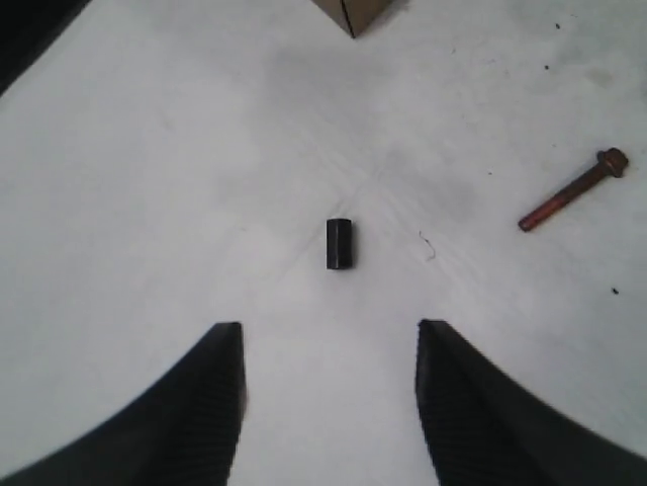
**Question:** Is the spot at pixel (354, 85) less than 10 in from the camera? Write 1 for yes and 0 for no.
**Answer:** 0

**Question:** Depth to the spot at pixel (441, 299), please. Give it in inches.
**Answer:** ~13.2 in

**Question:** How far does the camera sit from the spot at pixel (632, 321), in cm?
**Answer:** ~30.7 cm

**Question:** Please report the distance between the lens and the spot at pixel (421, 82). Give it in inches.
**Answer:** ~14.3 in

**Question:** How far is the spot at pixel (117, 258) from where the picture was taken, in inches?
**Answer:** ~15.7 in

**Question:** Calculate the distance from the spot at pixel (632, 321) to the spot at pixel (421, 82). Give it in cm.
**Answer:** ~20.8 cm

